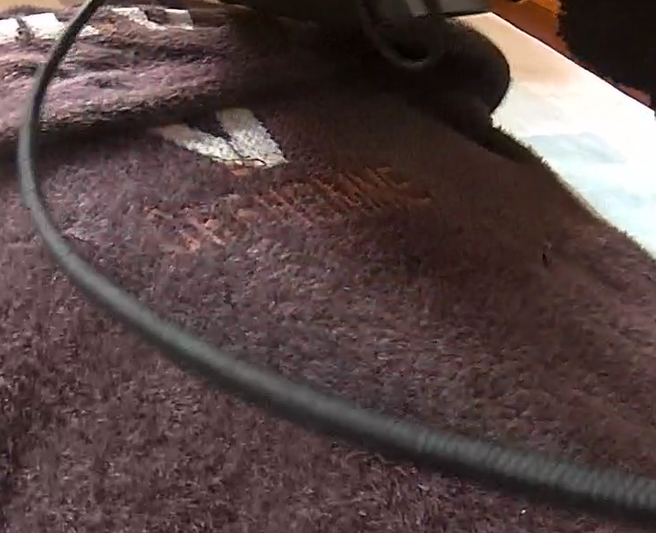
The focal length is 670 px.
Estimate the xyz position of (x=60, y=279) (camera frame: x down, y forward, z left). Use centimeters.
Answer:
(0.2, 22.5, 9.3)

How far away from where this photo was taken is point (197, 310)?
0.774 feet

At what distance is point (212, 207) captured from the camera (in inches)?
11.57

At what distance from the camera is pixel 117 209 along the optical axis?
26.9cm

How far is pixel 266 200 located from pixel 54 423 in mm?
159

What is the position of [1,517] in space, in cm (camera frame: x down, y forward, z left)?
(6.2, 14.9, 8.3)

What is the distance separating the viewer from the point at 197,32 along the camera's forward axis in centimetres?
43.0

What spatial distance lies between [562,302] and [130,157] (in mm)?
220

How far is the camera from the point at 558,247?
1.212 ft

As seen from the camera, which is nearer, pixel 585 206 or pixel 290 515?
pixel 290 515

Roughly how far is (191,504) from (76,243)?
0.378ft

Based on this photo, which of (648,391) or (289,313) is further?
(648,391)

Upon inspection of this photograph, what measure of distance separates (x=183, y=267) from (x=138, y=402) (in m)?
0.07

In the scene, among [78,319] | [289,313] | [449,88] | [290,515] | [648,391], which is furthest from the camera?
[449,88]

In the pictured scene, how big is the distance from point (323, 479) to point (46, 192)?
6.50 inches

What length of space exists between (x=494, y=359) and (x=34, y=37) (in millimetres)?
320

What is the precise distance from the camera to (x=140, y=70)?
0.38 meters

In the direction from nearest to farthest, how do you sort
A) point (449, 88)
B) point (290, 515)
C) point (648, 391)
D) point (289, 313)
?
point (290, 515) → point (289, 313) → point (648, 391) → point (449, 88)

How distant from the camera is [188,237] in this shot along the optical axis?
0.27 m

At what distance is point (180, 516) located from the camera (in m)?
0.17

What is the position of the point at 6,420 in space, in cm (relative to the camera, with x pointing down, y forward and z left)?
(4.2, 17.3, 9.1)

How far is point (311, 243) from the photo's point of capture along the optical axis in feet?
0.96

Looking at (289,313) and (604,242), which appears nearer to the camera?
(289,313)
